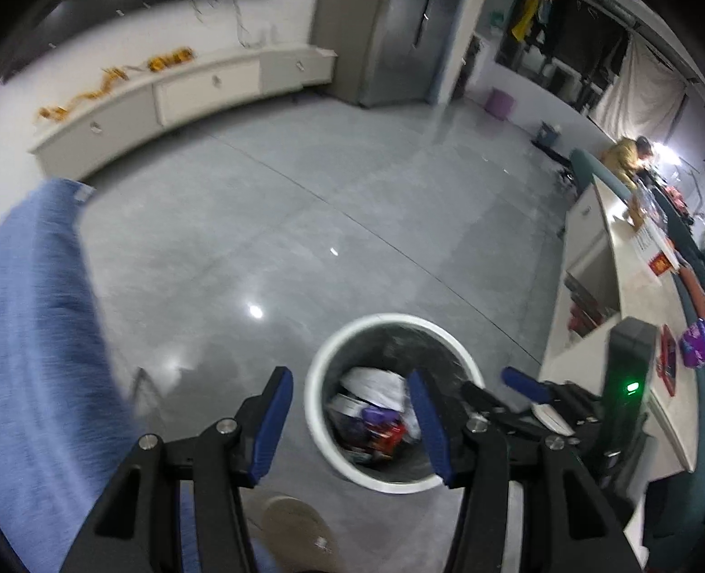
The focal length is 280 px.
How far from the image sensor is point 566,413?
0.521ft

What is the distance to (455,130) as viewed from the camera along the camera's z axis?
1.747 metres

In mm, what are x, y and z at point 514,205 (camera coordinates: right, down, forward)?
(847, -435, 1243)

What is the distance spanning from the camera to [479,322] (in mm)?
757

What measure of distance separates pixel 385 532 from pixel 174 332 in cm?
66.7

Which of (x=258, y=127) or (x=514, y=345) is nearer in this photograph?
(x=514, y=345)

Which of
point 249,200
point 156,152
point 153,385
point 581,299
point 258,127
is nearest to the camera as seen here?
point 153,385

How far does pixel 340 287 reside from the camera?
0.741 m

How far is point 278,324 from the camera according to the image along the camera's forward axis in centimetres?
64.4

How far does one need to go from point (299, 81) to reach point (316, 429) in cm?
183.7

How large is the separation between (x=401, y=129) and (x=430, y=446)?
1.779m

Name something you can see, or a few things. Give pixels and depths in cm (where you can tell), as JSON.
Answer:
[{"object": "person", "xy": [628, 153]}, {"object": "white counter", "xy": [635, 287]}, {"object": "white tissue", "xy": [376, 386], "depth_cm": 42.6}]

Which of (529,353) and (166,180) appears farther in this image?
(166,180)

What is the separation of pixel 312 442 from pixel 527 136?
12.227 ft

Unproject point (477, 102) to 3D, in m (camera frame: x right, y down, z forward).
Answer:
(1.615, -2.414, 2.774)

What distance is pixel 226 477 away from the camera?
61 millimetres

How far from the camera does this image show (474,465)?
6.6cm

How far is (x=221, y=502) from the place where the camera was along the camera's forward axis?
0.167 ft
